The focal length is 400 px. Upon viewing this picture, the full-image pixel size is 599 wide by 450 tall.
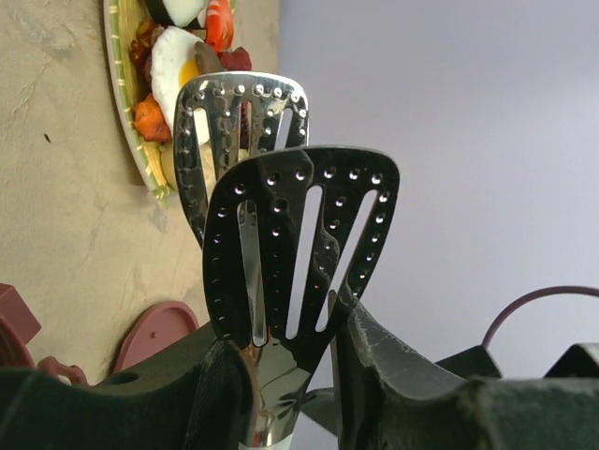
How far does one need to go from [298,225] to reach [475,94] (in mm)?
713

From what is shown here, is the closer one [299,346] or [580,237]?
[299,346]

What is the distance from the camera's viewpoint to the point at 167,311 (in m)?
0.39

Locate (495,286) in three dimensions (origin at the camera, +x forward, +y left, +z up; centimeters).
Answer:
(68.4, -34.3, -10.7)

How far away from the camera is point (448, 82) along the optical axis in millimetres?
704

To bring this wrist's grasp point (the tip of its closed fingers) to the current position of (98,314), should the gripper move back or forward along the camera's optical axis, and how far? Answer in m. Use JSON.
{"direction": "forward", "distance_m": 0.155}

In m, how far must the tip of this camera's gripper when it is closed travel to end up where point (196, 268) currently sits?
0.32

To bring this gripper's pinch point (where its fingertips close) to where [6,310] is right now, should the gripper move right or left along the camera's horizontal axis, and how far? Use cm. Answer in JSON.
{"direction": "left", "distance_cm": 9.0}

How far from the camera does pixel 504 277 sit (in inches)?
26.76

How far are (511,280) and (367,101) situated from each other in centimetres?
40.9

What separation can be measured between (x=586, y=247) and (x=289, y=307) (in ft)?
2.38

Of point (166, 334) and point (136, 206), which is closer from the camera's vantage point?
point (136, 206)

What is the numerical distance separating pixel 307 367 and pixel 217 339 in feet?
0.12

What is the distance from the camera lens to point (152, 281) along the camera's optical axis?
367 mm

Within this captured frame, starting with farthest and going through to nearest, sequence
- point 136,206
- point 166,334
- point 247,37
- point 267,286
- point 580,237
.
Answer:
point 580,237 > point 247,37 > point 166,334 > point 136,206 > point 267,286

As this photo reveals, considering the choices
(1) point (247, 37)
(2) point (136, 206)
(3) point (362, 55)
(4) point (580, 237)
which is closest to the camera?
(2) point (136, 206)

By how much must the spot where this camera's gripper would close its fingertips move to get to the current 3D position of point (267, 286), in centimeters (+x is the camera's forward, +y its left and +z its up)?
(-4.6, 0.7, 1.0)

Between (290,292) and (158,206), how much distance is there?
0.30 metres

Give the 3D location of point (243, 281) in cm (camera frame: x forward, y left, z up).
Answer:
(10.1, 1.4, -1.4)

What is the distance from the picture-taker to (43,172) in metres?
0.25

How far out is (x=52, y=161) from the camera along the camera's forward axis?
25.9cm

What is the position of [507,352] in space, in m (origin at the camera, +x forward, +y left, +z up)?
(0.678, -0.363, -0.223)

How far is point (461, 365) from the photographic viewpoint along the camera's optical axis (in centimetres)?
24.0

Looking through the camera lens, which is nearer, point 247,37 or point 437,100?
point 247,37

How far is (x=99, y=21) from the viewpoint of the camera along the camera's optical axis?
0.29 metres

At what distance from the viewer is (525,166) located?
2.207 ft

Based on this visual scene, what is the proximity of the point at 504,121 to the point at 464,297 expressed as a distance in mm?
315
